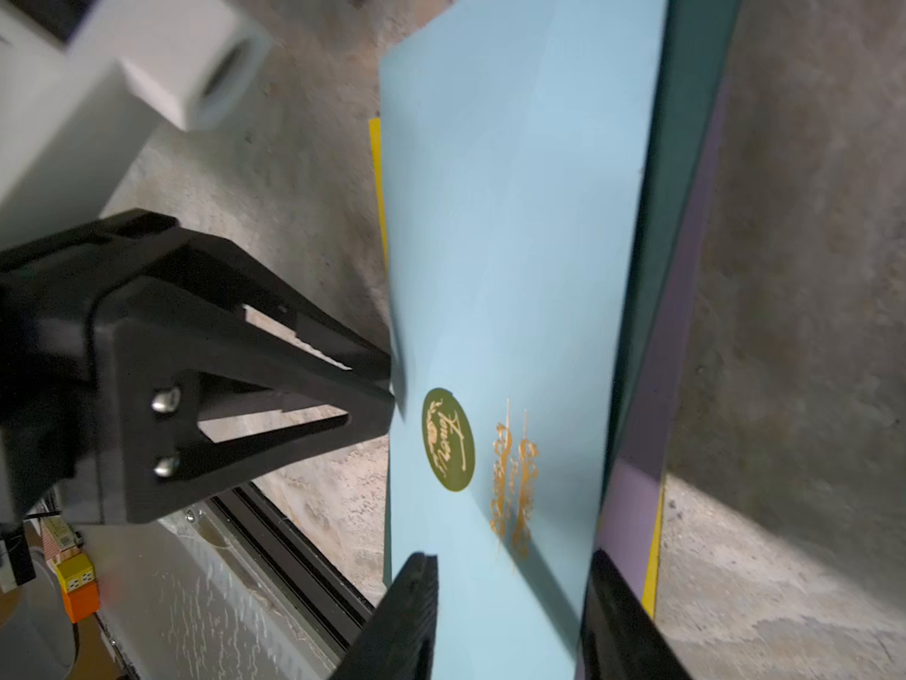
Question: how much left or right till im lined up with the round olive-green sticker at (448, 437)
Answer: left 0.7 in

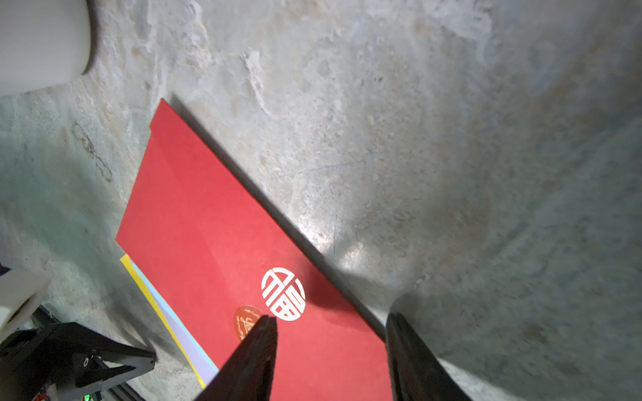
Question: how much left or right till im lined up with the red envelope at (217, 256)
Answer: left 2.6 in

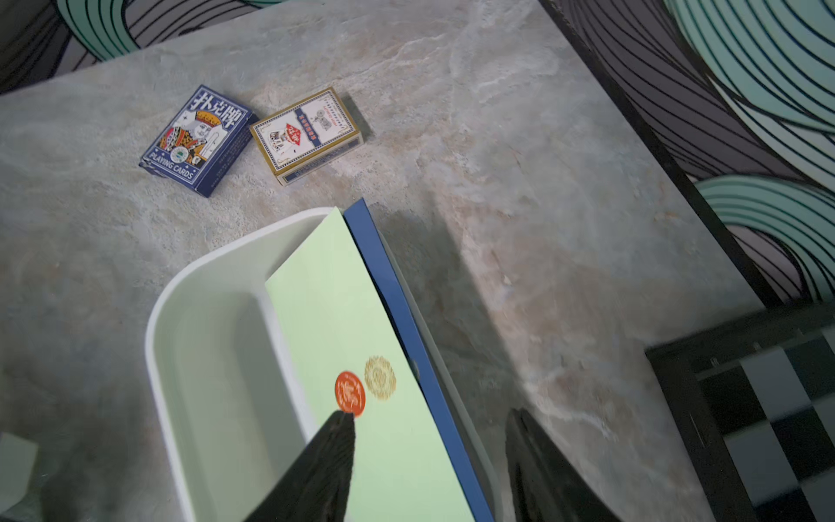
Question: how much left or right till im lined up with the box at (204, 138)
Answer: left 7.8 in

